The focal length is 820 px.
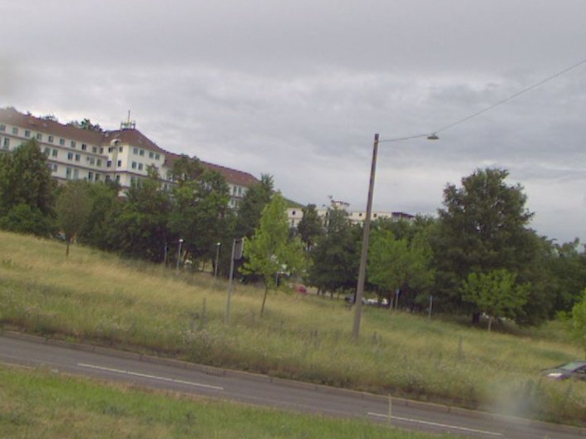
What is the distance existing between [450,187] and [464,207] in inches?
89.5

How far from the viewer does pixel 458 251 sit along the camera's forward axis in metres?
75.5

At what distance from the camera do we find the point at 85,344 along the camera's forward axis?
65.4ft

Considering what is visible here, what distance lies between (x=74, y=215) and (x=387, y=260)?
25091 millimetres

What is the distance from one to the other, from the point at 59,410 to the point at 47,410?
477 mm

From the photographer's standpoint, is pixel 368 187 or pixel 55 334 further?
pixel 368 187

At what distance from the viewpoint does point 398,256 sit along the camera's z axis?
6713cm

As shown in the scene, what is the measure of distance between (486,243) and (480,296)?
16.5ft

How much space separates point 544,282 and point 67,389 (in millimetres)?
69670

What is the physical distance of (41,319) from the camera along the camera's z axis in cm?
2063

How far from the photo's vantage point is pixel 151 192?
7953 cm

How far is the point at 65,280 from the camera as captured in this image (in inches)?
1884

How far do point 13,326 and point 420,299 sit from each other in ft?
195

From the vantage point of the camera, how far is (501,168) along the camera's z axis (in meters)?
78.9

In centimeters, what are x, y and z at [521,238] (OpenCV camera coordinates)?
(2076, 177, 7638)

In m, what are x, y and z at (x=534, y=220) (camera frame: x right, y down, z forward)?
(22.52, 0.20, 78.68)

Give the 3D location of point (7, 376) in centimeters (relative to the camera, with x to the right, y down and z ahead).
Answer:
(-406, 214, 1130)

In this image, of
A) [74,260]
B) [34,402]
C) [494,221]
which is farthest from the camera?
[494,221]

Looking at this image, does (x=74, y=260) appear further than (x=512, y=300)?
No

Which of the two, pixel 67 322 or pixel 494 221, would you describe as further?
pixel 494 221

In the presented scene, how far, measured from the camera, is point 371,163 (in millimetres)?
43541

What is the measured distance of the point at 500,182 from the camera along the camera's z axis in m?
77.7

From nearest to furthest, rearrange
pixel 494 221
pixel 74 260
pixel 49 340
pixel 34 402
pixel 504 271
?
pixel 34 402
pixel 49 340
pixel 74 260
pixel 504 271
pixel 494 221
